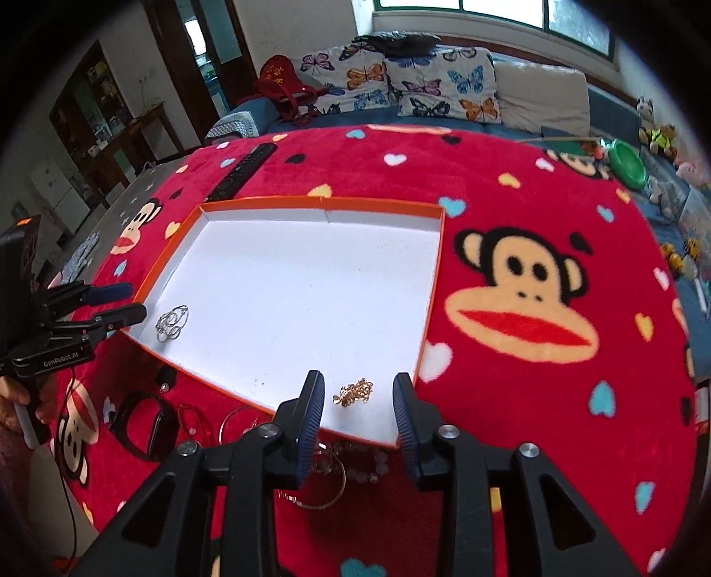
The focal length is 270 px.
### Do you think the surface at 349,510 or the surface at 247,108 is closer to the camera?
The surface at 349,510.

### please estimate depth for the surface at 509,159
298 millimetres.

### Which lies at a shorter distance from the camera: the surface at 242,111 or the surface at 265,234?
The surface at 265,234.

